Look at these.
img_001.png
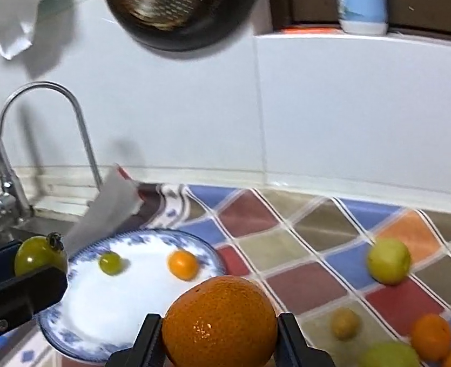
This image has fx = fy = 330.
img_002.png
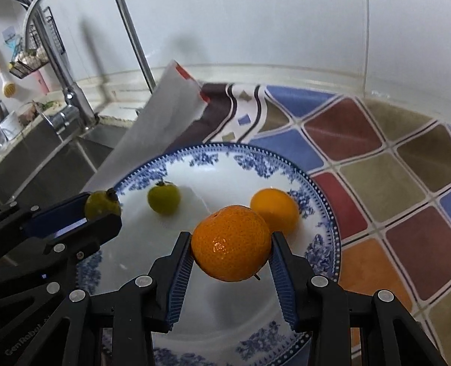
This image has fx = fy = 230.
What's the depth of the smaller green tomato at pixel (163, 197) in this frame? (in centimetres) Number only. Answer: 18.7
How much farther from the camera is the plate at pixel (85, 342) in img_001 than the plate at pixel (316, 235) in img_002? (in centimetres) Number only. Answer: 12.4
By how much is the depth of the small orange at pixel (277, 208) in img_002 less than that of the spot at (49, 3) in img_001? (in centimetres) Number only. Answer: 30.7
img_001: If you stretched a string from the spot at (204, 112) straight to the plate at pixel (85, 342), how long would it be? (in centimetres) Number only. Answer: 32.3
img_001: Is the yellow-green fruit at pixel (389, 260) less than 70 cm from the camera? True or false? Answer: true
